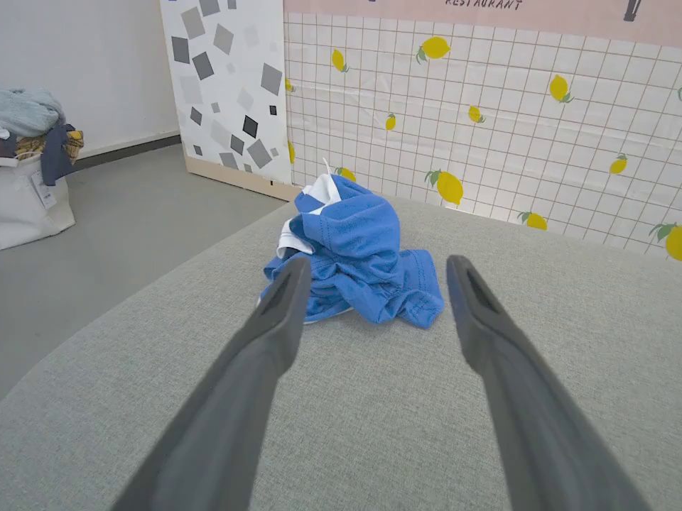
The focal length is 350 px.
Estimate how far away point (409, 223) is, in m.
0.46
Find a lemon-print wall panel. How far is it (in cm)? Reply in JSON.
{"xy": [553, 128], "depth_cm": 83.3}
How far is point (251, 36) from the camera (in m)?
1.07
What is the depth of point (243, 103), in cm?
119.9
